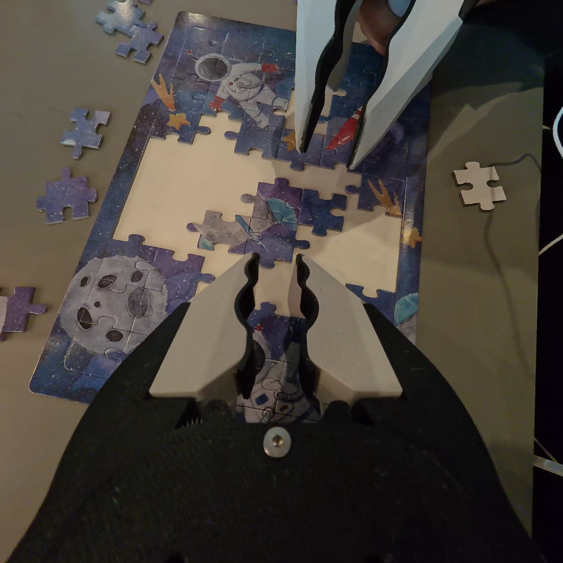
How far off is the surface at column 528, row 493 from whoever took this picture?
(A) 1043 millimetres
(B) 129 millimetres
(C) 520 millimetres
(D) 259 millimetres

B

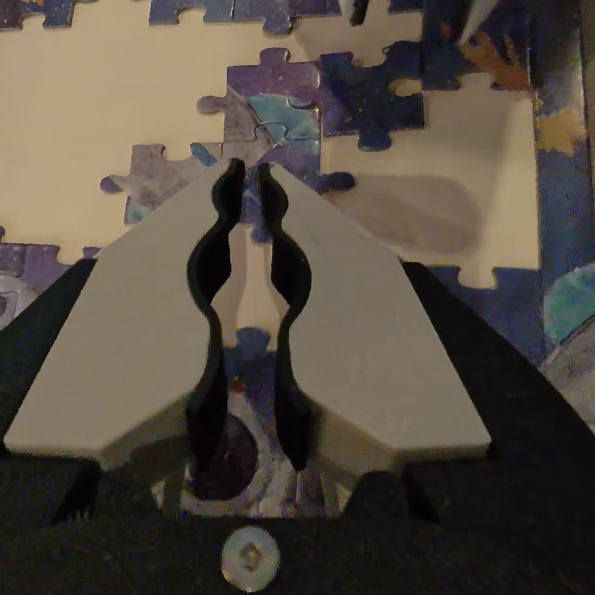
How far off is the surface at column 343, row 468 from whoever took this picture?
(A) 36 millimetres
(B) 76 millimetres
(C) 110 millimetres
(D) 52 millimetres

B

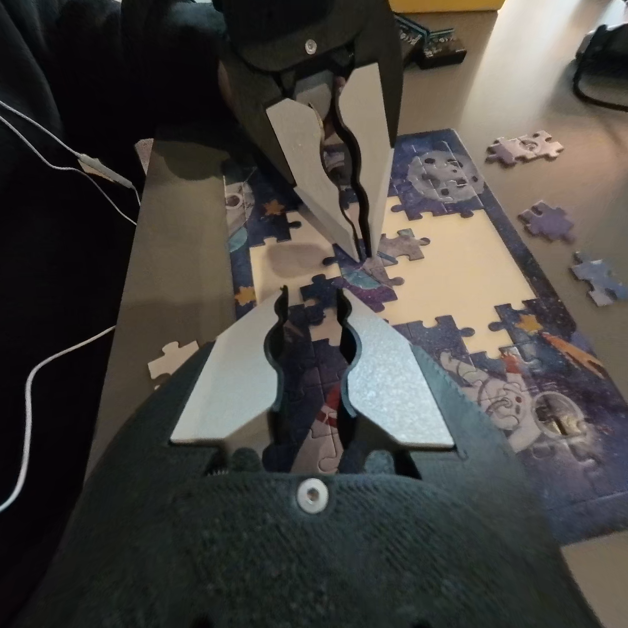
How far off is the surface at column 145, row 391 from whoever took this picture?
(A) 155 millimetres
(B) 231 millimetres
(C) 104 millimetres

A

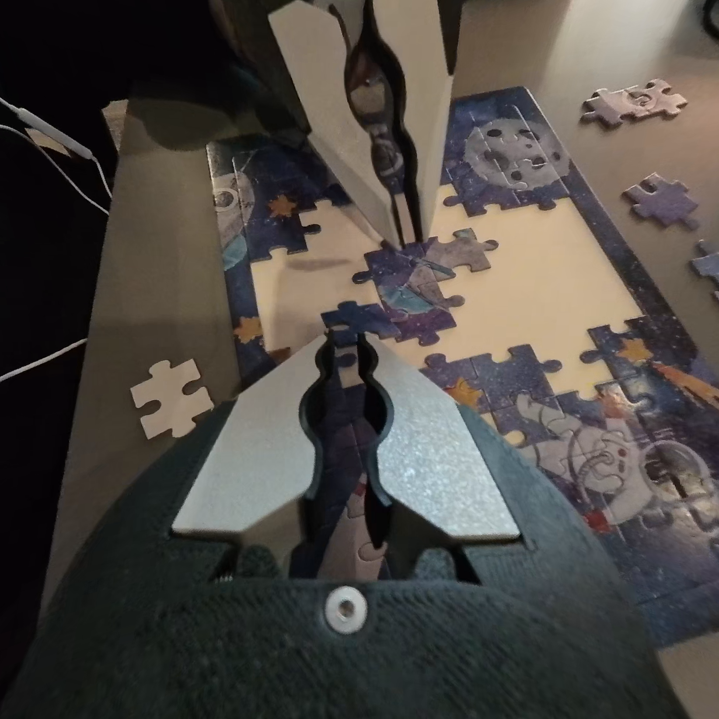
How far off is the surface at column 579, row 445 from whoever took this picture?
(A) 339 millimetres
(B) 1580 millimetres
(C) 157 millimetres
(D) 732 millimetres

C

